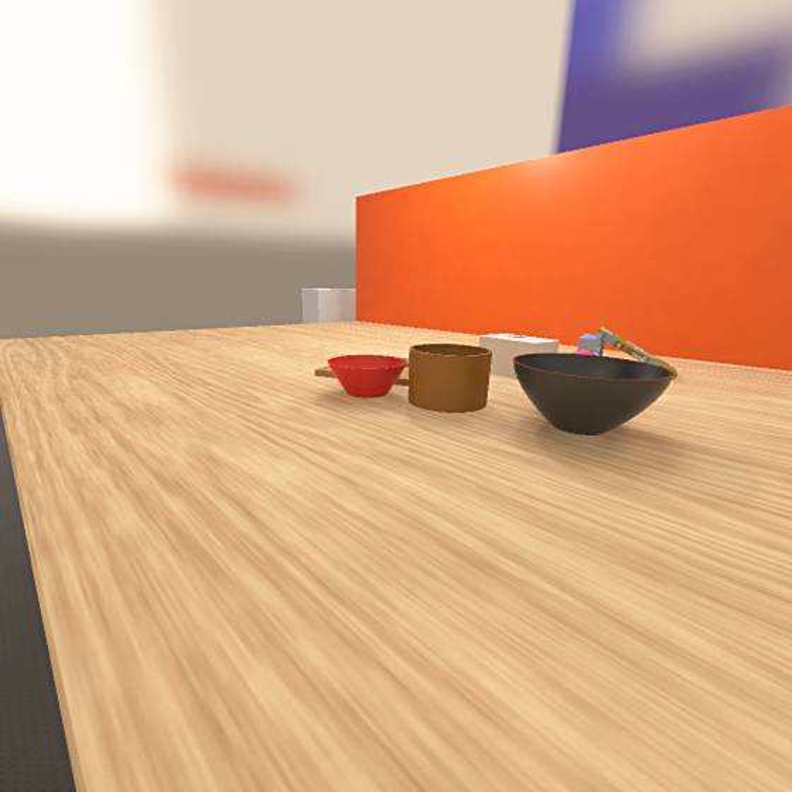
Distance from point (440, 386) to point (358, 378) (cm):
10.2 cm
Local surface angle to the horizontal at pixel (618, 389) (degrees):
74°
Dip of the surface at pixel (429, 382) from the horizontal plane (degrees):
89°
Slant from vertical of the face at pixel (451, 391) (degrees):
1°
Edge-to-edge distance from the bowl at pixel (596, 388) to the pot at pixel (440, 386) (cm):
3.1 cm
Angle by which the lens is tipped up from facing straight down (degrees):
75°
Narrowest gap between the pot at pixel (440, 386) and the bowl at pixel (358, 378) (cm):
0.6 cm
